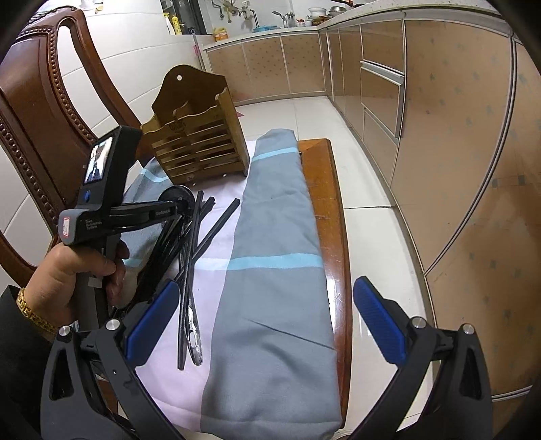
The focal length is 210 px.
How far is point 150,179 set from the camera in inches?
15.68

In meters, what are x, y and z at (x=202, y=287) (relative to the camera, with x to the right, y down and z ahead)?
(-0.070, 0.072, 0.207)

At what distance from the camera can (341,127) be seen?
129.8 centimetres

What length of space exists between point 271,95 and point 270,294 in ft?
7.263

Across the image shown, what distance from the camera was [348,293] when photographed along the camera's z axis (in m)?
0.184

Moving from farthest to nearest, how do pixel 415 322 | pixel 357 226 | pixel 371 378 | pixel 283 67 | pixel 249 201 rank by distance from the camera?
pixel 283 67
pixel 357 226
pixel 371 378
pixel 249 201
pixel 415 322

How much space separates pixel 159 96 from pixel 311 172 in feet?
0.937

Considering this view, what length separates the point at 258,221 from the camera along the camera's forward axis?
9.85 inches

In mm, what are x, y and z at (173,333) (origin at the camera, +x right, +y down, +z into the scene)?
(-94, 114, 172)

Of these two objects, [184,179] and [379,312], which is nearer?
[379,312]

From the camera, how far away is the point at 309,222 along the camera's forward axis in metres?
0.231

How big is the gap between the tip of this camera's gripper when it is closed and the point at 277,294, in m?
0.058

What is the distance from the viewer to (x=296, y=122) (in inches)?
57.79

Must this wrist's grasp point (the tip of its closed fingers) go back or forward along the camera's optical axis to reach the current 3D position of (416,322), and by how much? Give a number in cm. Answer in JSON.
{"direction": "back", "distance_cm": 6.9}

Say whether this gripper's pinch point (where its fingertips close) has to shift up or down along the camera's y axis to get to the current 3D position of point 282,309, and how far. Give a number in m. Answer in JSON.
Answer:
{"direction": "down", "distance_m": 0.039}

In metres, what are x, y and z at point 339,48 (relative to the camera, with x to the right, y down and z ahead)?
(0.459, -1.098, 0.935)

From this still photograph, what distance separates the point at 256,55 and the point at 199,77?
1.907 metres

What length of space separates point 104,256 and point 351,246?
2.301 feet

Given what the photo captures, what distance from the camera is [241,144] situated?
0.322m

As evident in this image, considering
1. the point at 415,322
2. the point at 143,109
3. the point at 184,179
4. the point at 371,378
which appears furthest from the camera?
the point at 143,109

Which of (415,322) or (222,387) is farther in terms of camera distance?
(222,387)

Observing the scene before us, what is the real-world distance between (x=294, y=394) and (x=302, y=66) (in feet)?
7.402

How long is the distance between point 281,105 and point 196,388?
6.897 feet

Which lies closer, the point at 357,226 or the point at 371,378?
the point at 371,378

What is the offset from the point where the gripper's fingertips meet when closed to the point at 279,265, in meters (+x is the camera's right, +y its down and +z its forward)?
(0.010, 0.007, 0.071)

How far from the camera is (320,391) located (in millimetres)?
114

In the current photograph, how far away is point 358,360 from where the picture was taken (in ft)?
1.384
